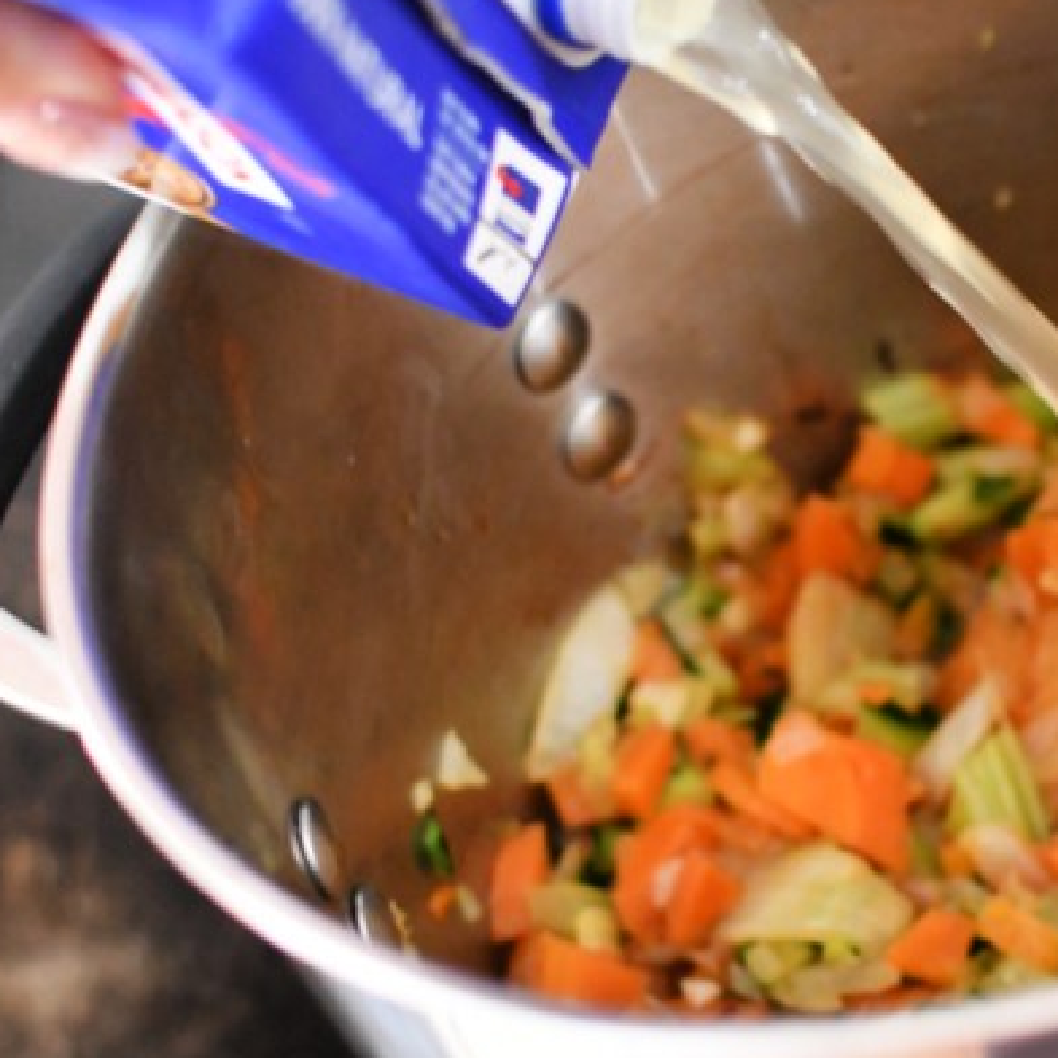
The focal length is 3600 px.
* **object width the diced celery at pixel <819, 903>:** 13mm
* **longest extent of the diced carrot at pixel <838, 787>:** 22mm
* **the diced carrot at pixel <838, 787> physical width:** 14mm
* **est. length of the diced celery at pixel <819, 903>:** 22mm
